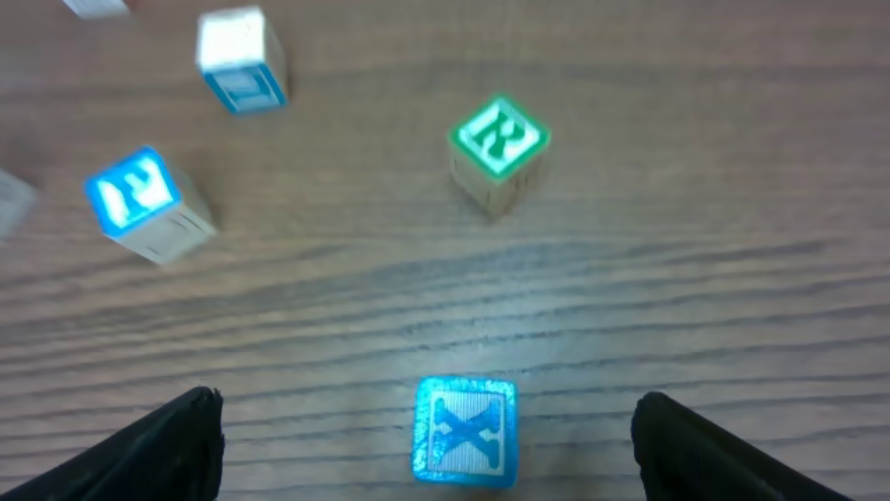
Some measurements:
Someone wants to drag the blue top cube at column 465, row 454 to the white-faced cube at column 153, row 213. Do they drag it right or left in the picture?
Left

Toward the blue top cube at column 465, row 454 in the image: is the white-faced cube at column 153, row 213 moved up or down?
Down

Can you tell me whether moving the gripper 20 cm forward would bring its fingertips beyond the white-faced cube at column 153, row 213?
Yes

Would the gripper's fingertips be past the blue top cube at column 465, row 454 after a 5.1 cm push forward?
Yes

